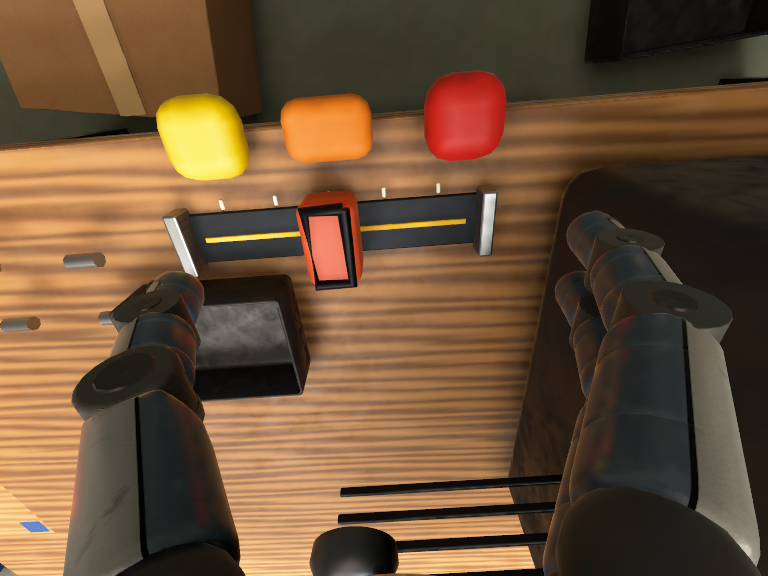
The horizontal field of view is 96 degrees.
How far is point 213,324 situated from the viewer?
43.4 centimetres

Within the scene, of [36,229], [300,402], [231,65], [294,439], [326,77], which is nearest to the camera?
[36,229]

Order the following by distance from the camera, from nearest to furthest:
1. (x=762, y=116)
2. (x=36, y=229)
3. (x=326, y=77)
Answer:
1. (x=762, y=116)
2. (x=36, y=229)
3. (x=326, y=77)

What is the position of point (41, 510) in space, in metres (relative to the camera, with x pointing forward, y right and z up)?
(0.650, -0.647, -0.420)

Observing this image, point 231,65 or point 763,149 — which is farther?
point 231,65

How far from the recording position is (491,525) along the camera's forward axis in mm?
710

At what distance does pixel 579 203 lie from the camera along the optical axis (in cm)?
31.2

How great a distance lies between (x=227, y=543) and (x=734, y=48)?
160.5 centimetres

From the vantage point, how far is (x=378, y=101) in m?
1.063

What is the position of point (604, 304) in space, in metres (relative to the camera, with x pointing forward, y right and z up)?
(0.082, 0.052, -0.004)

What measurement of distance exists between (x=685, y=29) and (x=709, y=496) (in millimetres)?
1463

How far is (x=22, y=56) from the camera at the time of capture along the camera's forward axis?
0.726 meters

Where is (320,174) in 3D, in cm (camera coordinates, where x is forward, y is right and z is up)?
(34.7, -6.4, 11.4)

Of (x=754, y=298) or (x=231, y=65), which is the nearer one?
(x=754, y=298)

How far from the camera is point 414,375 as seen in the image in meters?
0.490

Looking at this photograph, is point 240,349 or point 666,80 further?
point 666,80

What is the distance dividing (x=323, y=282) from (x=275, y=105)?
0.953 m

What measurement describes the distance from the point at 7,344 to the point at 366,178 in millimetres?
517

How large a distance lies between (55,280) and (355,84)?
92.7cm

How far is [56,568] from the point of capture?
30.39 inches

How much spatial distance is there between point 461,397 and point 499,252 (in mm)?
238

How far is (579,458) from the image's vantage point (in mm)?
49

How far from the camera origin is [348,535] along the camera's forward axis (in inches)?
10.41
